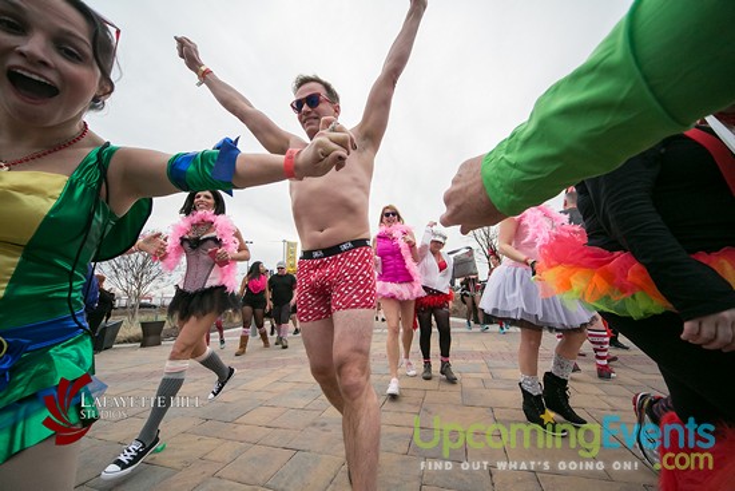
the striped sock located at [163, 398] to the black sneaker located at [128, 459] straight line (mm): 231
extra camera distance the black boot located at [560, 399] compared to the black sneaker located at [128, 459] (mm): 304
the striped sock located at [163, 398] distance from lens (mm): 1503
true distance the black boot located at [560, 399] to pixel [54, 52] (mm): 2013
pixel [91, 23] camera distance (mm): 861
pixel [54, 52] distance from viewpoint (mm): 809
